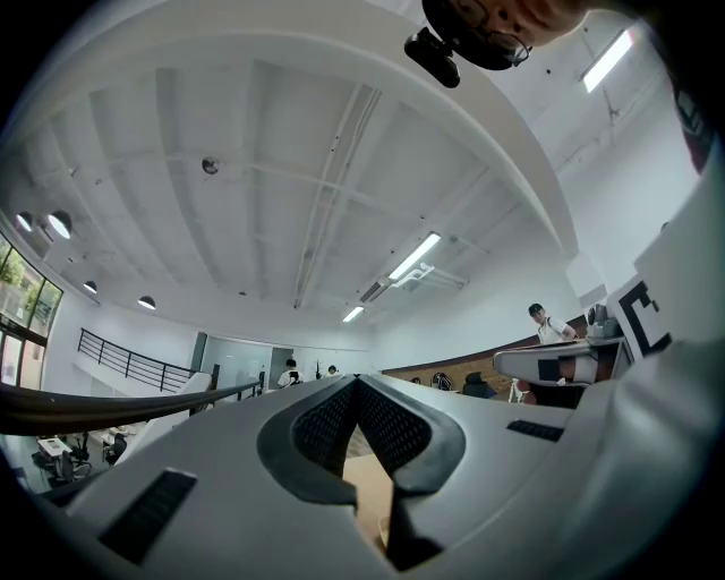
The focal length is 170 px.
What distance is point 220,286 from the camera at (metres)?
around 4.485 metres
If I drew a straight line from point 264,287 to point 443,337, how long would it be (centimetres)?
around 474.0 centimetres
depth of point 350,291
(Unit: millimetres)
around 4557 millimetres
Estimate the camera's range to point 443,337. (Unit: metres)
around 3.281 metres
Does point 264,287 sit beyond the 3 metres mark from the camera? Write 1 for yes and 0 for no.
1
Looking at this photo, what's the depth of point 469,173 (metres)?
around 1.691 metres
